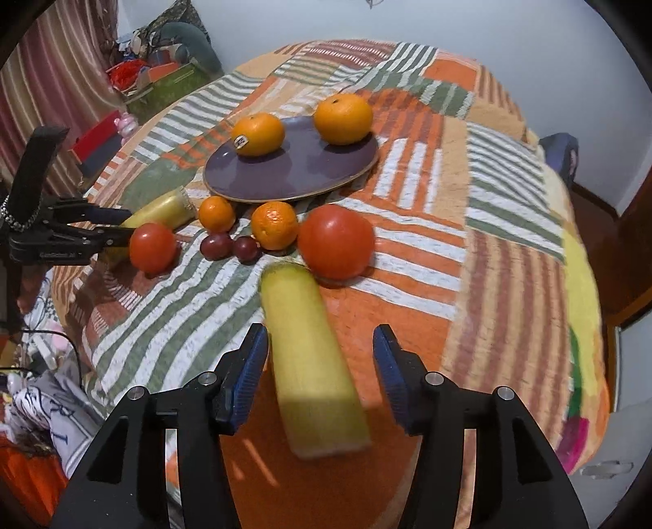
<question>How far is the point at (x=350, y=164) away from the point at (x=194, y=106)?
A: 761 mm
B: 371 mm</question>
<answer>B</answer>
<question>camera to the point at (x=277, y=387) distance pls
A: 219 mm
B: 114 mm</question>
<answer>B</answer>
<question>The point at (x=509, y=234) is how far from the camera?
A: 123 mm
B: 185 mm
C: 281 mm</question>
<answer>B</answer>
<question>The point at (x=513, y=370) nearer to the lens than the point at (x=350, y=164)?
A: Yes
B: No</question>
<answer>A</answer>
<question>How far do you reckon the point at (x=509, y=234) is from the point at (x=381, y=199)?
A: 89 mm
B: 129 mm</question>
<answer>B</answer>
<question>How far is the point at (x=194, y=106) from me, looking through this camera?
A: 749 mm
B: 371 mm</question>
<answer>B</answer>
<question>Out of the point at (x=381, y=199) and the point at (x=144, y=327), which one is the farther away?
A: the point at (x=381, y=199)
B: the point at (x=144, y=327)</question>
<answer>A</answer>
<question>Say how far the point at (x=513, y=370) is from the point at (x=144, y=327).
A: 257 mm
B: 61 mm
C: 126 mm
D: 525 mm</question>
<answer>A</answer>
